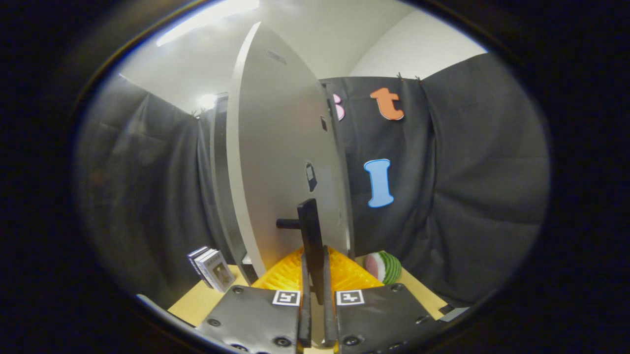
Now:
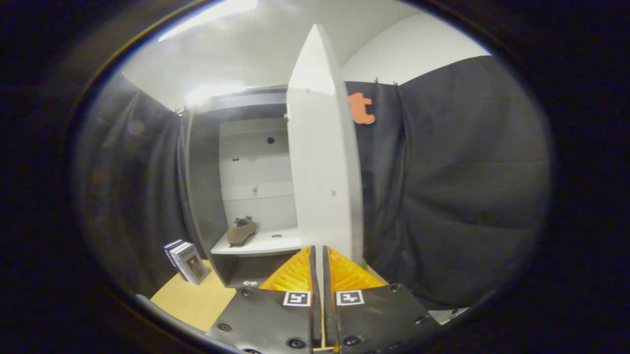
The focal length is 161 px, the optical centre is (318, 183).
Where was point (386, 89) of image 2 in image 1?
[410, 84]
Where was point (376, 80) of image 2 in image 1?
[399, 75]
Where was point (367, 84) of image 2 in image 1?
[391, 79]
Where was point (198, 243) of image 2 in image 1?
[226, 250]
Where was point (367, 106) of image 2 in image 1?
[394, 102]
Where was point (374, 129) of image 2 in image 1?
[404, 125]
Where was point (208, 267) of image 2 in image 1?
[235, 273]
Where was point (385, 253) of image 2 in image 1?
[414, 253]
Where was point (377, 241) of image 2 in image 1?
[408, 240]
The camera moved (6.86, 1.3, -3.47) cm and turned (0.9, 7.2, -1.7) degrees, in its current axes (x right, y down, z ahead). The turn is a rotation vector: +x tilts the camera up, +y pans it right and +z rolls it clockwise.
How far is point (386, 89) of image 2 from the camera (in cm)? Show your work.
Same point in image 1: (410, 84)
Lens distortion: too large to triangulate
Depth ≈ 89.0 cm
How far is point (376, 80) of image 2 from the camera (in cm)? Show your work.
Same point in image 1: (399, 75)
Lens distortion: too large to triangulate
Depth ≈ 90.2 cm
